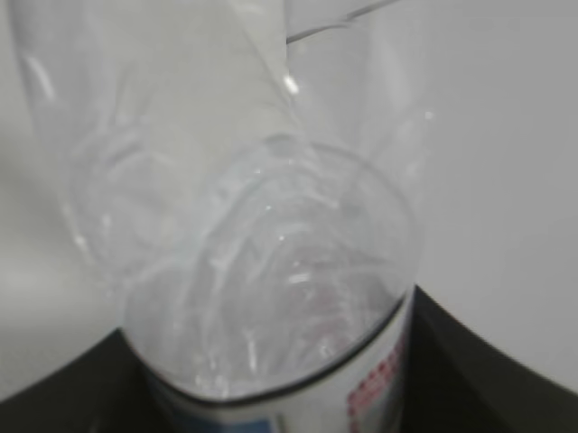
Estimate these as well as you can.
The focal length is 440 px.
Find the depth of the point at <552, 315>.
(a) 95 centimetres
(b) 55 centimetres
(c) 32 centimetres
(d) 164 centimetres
(c)
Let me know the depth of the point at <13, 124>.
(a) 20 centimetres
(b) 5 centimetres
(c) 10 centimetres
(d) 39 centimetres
(a)
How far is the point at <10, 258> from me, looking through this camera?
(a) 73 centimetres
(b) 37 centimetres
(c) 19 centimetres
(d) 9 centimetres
(c)
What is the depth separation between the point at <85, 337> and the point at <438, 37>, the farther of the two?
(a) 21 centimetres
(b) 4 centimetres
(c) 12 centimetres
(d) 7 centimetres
(a)
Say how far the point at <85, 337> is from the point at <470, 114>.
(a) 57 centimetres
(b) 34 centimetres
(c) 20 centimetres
(b)
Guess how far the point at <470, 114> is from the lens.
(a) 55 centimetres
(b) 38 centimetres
(b)
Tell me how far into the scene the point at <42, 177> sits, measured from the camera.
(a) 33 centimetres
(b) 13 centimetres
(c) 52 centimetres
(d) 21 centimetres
(d)
